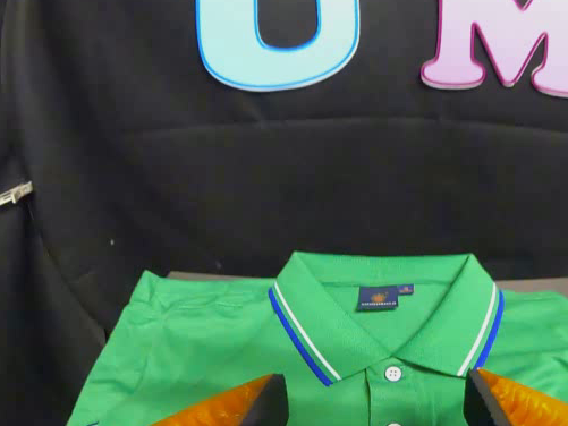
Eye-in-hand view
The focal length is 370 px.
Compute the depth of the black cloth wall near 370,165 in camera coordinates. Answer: 0.660 metres
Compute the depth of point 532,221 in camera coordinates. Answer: 0.637 metres
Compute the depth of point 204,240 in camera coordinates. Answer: 0.804 metres
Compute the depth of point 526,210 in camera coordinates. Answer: 0.630 metres
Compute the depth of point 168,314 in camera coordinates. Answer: 0.273 metres
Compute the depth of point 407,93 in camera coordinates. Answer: 0.585 metres
